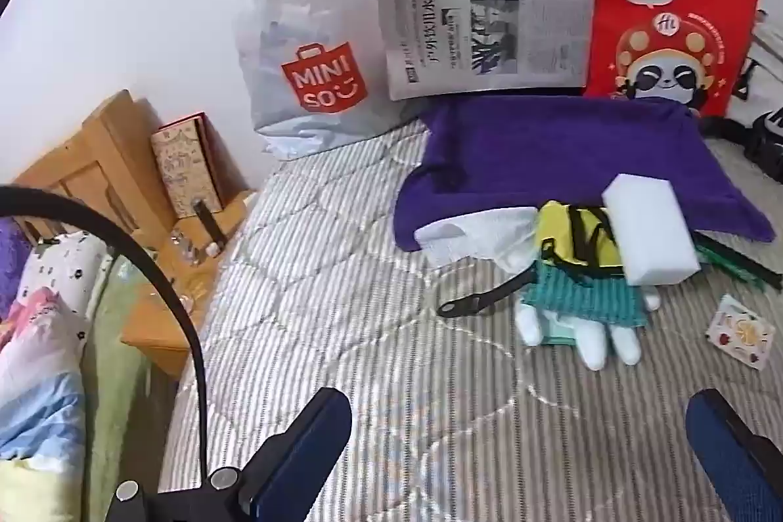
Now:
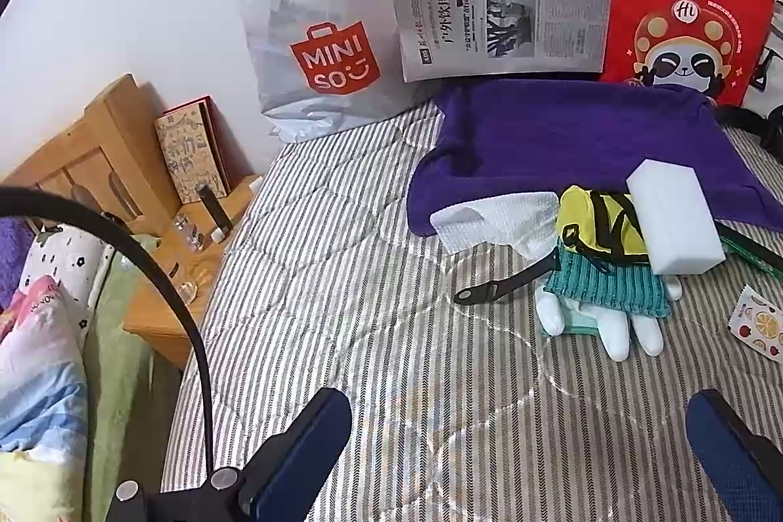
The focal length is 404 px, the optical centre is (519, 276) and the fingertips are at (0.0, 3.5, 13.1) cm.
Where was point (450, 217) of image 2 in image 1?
[434, 233]
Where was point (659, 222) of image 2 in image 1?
[634, 235]
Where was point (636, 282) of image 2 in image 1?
[613, 293]
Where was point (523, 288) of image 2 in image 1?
[504, 300]
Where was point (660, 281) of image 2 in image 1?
[637, 292]
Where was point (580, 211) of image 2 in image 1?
[557, 225]
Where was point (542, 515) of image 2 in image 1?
[523, 519]
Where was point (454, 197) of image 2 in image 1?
[439, 213]
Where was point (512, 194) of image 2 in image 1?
[494, 210]
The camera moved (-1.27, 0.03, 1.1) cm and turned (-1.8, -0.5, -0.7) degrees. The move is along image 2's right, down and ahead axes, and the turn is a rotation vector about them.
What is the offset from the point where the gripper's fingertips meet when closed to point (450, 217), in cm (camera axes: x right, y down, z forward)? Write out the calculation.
Same point in image 1: (434, 233)
Lens distortion: small
Without the rotation = (434, 233) rotated by (1.8, 0.5, 0.7) degrees = (438, 219)
Shift in x = 438 − 450 = -12 px
Pixels from centre = 438 − 519 = -81 px
Depth = (focal length × move right − pixels from centre × move ahead) / shift = (404 × (-1.27) − (-81) × 1.1) / (-12) = (-513.08 − (-89.1)) / (-12) = -423.98 / (-12) = 35.3 cm
Right of the camera ≈ -6.1 cm
Down from the camera ≈ -5.3 cm
Offset = (right, down, depth) − fingertips = (-6.1, -5.3, 35.3) − (0.0, 3.5, 13.1) = (-6.1, -8.8, 22.2) cm
Between the fingers? no
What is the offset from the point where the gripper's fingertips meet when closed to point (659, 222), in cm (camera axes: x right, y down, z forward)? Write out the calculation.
Same point in image 1: (634, 235)
Lens distortion: too large to triangulate
Depth by eye ≈ 26.9 cm
Right of the camera ≈ 9.8 cm
Down from the camera ≈ -3.8 cm
Offset = (right, down, depth) − fingertips = (9.8, -3.8, 26.9) − (0.0, 3.5, 13.1) = (9.8, -7.3, 13.8) cm
Between the fingers? no
